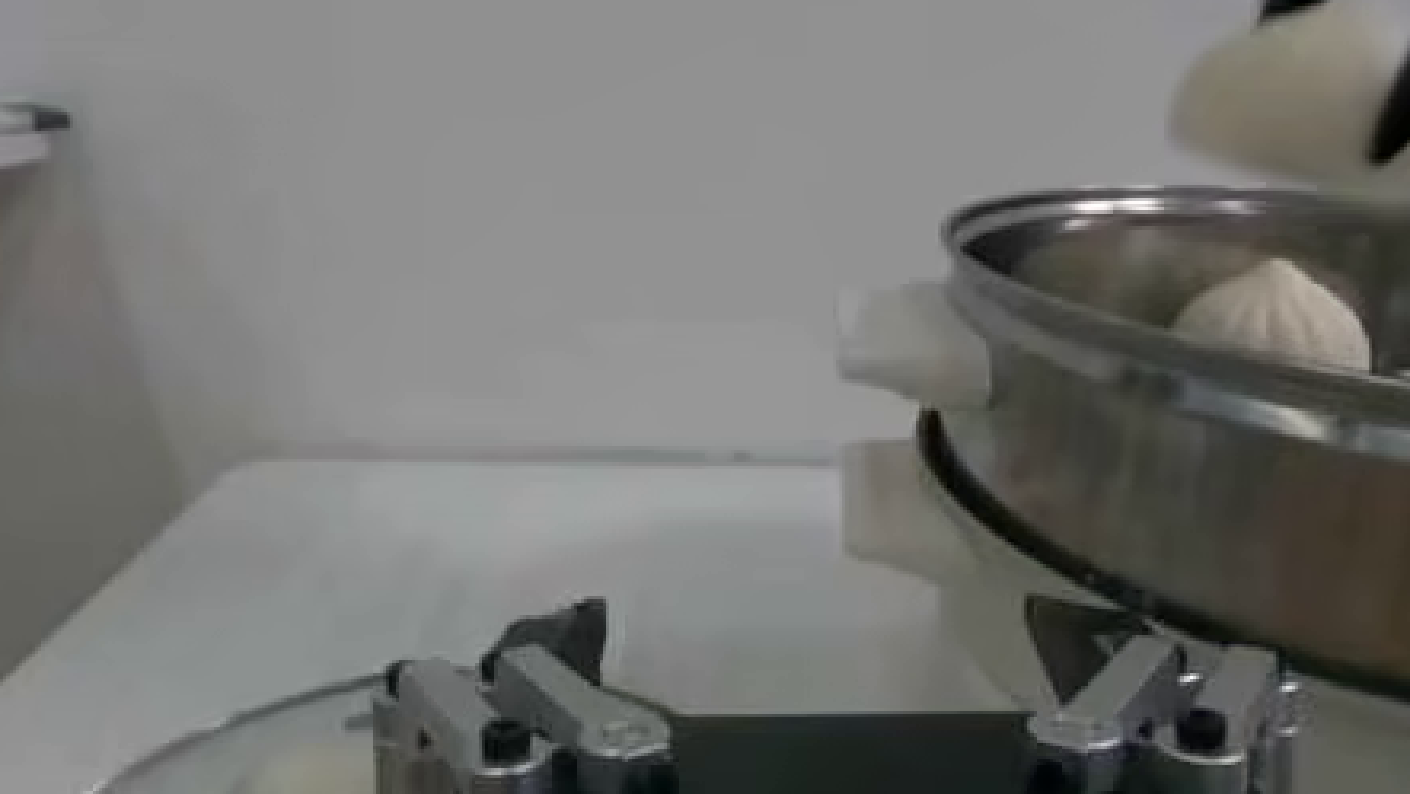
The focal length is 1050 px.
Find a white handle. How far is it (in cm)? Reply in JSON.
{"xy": [917, 349], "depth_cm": 31.4}
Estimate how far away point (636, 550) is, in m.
0.58
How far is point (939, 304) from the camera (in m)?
0.34
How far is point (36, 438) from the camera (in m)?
0.68
